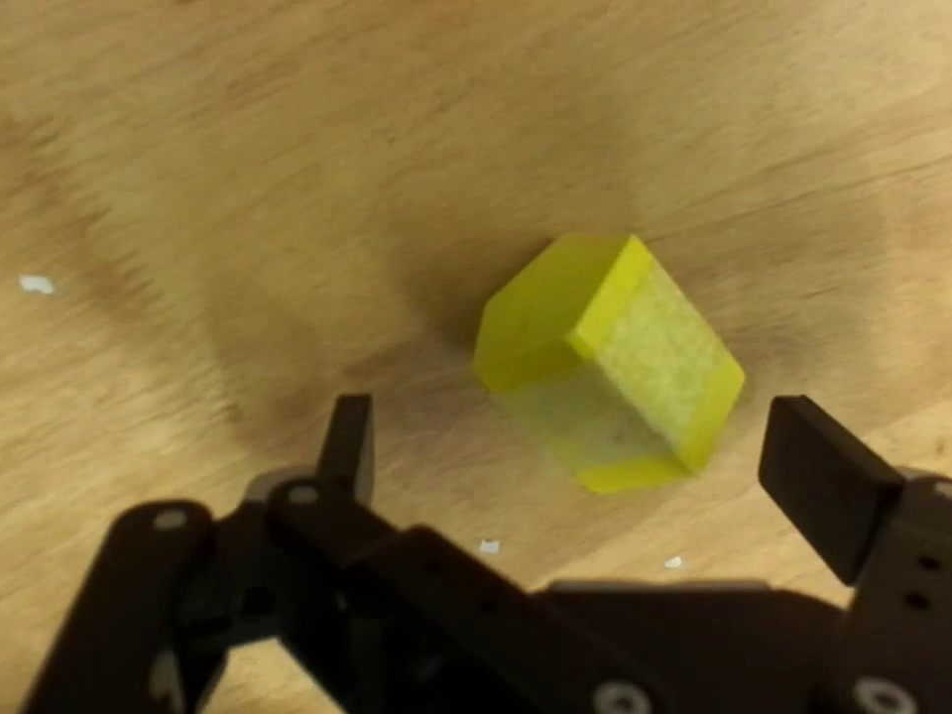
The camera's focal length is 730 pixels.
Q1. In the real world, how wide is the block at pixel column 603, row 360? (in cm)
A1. 5.5 cm.

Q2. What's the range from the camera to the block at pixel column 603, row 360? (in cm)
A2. 12.9 cm.

